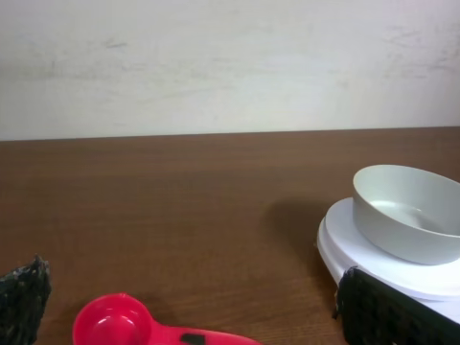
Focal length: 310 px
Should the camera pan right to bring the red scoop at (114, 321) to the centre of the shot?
No.
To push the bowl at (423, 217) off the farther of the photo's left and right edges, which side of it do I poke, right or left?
Right.
